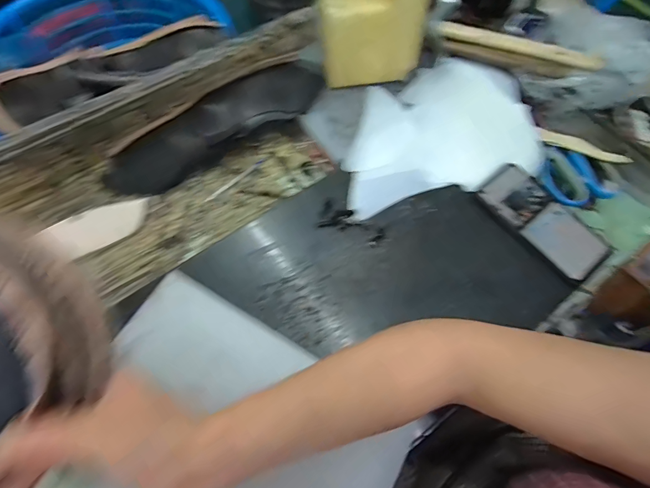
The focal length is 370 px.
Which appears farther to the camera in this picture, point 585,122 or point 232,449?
point 585,122

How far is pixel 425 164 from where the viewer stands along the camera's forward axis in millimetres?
498

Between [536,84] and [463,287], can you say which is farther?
[536,84]

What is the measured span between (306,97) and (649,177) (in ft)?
1.568

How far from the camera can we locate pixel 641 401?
210mm

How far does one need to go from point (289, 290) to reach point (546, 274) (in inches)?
11.84

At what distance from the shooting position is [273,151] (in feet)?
1.760

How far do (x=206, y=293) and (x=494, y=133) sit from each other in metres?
0.425

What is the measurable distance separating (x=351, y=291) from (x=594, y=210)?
1.165 ft

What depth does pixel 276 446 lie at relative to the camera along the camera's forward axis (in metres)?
0.241

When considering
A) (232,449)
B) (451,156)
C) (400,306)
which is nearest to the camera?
(232,449)

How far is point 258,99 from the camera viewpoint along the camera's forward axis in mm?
531

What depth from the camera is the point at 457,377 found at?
27.1cm

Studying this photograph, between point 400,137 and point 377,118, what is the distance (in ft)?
0.140

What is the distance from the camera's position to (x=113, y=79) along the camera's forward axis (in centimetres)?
64.3

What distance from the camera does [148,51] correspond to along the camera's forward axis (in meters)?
0.762

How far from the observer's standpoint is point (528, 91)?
50.8 centimetres

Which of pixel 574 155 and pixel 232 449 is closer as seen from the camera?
pixel 232 449

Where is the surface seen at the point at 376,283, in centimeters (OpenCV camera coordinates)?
(6.0, 4.5, 42.9)

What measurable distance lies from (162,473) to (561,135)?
59.2 centimetres

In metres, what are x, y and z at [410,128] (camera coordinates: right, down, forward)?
(0.118, -0.160, 0.512)

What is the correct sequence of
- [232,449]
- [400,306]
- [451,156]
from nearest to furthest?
[232,449] → [400,306] → [451,156]

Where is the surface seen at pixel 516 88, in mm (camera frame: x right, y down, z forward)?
(264, -215, 513)
